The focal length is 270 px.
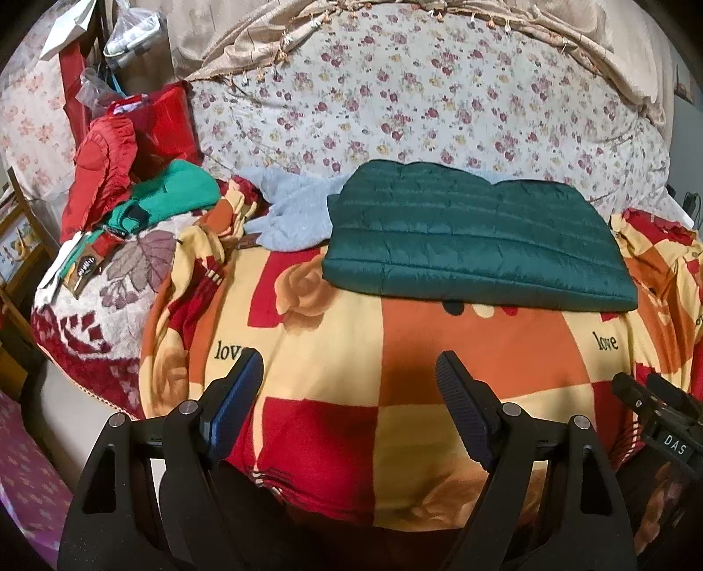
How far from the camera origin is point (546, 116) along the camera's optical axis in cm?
42.7

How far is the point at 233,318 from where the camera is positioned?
1.066 feet

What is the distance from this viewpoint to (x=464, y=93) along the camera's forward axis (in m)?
0.451

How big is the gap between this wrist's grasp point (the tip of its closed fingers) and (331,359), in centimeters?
14.4

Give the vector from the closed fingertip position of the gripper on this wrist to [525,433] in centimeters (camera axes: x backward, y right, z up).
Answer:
(7.3, 5.1, -0.7)

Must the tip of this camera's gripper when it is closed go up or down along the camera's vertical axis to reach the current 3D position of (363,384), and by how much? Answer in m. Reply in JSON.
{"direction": "down", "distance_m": 0.059}

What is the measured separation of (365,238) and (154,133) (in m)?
0.589

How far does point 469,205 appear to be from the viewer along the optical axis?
1.006 ft

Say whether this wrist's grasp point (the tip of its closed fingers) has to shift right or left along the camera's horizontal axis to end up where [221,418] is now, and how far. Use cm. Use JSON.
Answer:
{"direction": "left", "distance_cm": 3.8}

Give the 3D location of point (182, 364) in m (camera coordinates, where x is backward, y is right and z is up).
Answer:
(-0.272, -0.198, -0.091)

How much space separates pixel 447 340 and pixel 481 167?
424 millimetres

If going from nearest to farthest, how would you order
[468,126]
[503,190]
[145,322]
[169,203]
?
[145,322], [503,190], [169,203], [468,126]

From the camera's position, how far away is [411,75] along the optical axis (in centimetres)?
45.2

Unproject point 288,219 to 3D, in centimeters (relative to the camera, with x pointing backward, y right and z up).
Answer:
(-47.7, -11.0, 12.5)

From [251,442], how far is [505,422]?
0.249 m

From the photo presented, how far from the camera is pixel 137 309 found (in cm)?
30.6

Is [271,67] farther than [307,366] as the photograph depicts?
Yes

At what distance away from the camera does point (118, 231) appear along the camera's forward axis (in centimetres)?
33.7

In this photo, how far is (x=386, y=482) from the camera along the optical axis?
7.94 inches

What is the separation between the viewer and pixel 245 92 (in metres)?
0.534

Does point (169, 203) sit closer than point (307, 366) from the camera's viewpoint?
No

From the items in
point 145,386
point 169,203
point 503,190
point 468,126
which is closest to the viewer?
point 145,386

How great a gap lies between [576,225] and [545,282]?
158mm

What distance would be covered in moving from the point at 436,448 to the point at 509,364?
0.397 feet

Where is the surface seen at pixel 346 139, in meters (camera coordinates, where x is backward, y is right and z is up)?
(-0.536, -0.003, 0.329)

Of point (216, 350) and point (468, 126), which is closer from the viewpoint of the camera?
point (216, 350)

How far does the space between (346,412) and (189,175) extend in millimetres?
558
